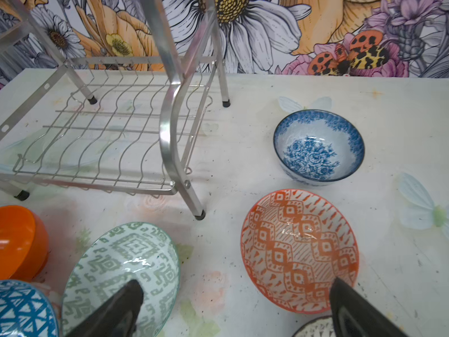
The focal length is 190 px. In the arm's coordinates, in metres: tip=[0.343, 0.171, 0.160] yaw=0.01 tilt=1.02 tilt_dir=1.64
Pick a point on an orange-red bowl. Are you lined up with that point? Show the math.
Orange-red bowl: at (8, 241)
Spot straight below the gripper: (245, 298)
Error right in the picture: about -0.329 m
Error up in the picture: about 0.070 m
Picture right, in the arm's axes = (cos(yaw), sin(yaw)) = (cos(0.01), sin(0.01)) = (1.000, 0.010)
Picture up, in the arm's axes = (-sin(yaw), cos(yaw)) = (-0.010, 1.000)
Move = error right * picture right + error up * picture up = -0.329 * (1.000, 0.010) + 0.070 * (-0.010, 1.000) = (-0.330, 0.067) m
Goal = tip + move = (0.343, 0.171) + (-0.330, 0.067) = (0.013, 0.238) m
Length of the move = sqrt((-0.330)^2 + 0.067^2) = 0.337 m
Lined up (within 0.02 m)? 0.337 >= 0.02, so no
